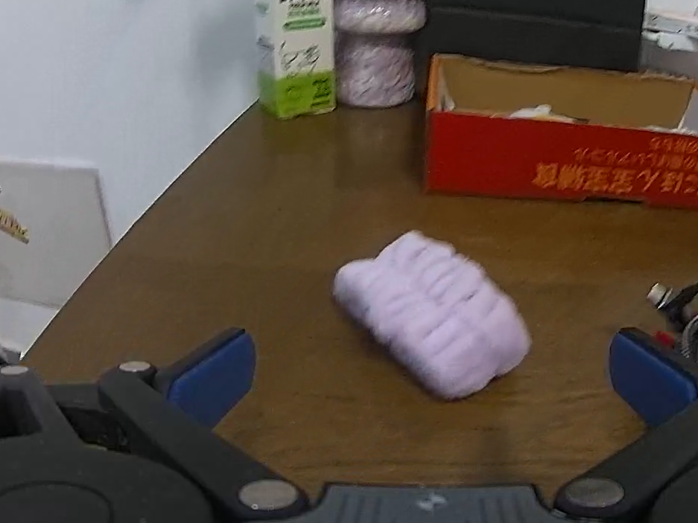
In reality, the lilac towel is 0.060m wide.
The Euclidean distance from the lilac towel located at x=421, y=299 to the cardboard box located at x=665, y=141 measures 0.273m.
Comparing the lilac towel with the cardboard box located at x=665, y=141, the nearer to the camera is the lilac towel.
